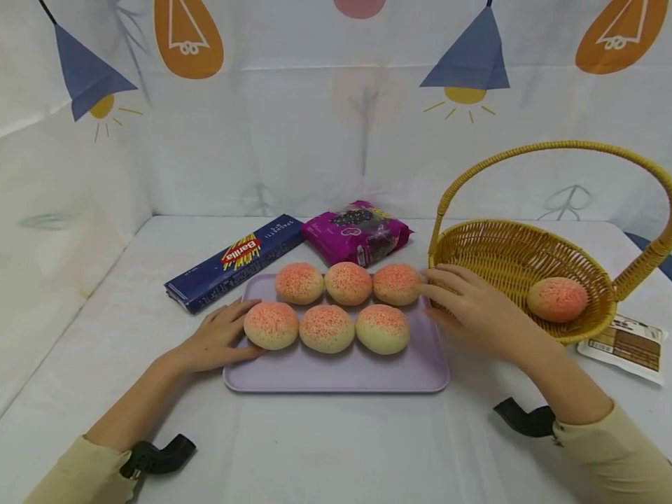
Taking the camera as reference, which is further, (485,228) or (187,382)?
(485,228)

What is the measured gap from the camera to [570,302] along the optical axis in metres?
0.448

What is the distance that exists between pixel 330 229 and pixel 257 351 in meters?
0.258

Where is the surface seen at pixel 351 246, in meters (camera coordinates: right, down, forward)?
(0.026, -0.011, 0.538)

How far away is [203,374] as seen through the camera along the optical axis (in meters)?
0.425

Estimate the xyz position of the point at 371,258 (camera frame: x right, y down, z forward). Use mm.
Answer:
(63, 13, 574)

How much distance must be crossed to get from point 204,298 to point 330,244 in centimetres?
22.7

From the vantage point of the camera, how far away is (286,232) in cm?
61.2

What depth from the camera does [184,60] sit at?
470 millimetres

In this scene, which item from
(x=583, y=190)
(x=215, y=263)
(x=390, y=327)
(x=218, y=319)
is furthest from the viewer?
(x=583, y=190)

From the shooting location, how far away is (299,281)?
1.568 feet

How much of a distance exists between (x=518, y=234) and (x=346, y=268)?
32.2cm

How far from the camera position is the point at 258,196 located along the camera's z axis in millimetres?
664

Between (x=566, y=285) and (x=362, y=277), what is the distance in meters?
0.286

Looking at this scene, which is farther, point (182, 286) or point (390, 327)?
point (182, 286)

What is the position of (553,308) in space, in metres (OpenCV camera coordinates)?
(0.305, 0.089, 0.452)

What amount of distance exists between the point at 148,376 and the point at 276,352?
6.24 inches

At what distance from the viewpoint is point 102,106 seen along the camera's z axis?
1.649ft

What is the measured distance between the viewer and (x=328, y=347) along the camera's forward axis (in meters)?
0.423

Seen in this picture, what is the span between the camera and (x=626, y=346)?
0.451m

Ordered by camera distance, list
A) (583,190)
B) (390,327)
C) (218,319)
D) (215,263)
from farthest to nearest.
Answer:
1. (583,190)
2. (215,263)
3. (218,319)
4. (390,327)

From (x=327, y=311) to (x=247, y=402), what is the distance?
165mm
